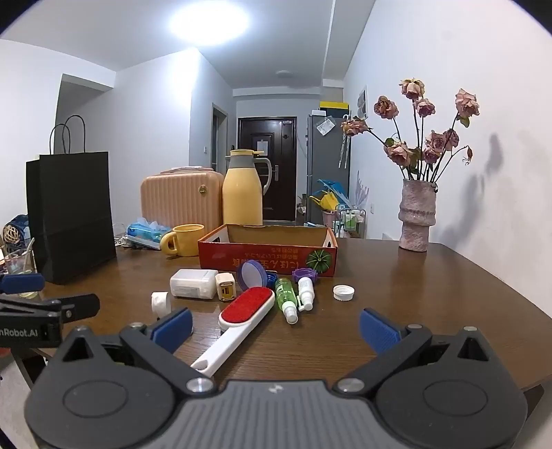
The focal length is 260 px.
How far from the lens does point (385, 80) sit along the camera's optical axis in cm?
149.5

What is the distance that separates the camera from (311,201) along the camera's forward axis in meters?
3.38

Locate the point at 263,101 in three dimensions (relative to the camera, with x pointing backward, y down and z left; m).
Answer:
(-4.507, -2.946, 0.262)

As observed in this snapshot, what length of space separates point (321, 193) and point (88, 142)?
11.660 feet

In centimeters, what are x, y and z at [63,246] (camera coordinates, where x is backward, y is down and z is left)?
(-48.9, -0.7, 54.6)

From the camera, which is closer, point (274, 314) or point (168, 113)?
point (274, 314)

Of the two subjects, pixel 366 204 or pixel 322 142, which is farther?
pixel 322 142

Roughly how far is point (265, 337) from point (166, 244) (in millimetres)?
449

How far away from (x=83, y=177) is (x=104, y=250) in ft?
0.75

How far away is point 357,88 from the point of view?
2413mm

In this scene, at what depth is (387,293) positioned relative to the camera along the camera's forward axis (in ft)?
1.63

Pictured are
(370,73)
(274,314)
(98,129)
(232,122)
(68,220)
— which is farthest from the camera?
(232,122)

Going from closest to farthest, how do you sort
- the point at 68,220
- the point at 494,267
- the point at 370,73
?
the point at 68,220, the point at 494,267, the point at 370,73

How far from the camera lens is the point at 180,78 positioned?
2569mm

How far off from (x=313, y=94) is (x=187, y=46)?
8.607ft

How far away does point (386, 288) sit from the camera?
52.1 cm

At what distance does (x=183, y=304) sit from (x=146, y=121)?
3.29m

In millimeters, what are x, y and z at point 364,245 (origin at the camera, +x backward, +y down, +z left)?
(-838, -12, -298)

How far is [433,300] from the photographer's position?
0.46 meters

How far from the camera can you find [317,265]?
0.57m

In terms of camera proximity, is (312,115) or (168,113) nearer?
(168,113)

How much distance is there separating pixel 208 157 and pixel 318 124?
166.4cm

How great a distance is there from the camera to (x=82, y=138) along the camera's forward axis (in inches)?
112.42
